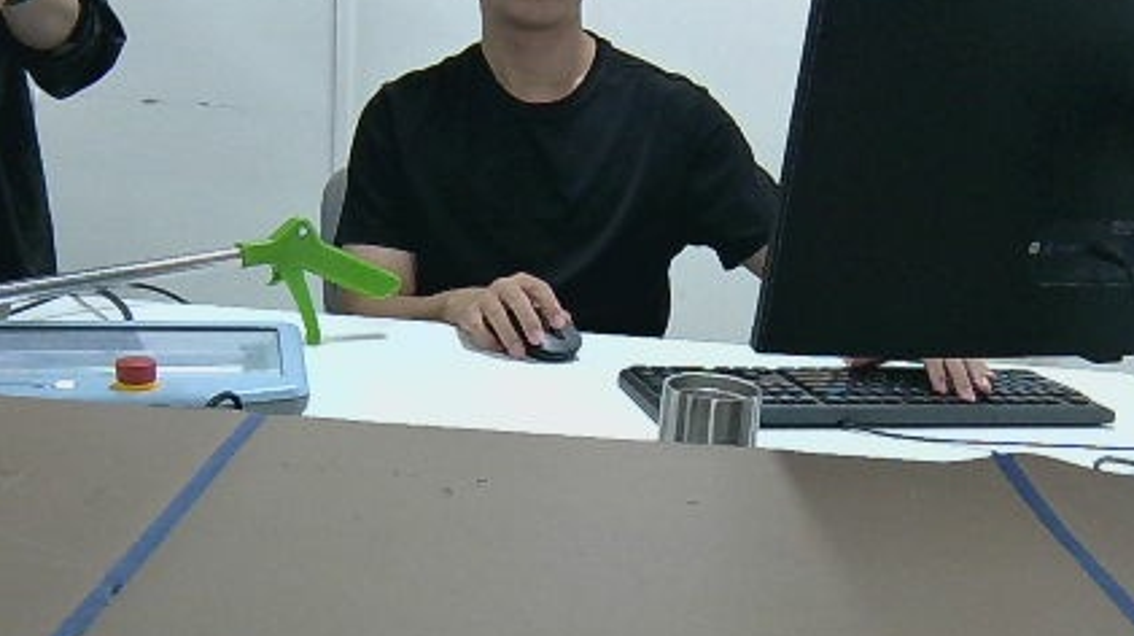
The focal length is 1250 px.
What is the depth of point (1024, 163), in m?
0.733
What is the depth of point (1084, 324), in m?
0.801
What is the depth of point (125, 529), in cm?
50.5
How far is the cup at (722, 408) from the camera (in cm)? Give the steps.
True size ≈ 5.5 cm
Edge pixels: (661, 406), (758, 410)
Size in the image = √((758 - 661)² + (410 - 406)²) = 97 px
Distance = focal length · true size / size in the image = 1250 · 5.5 / 97 = 70.9 cm
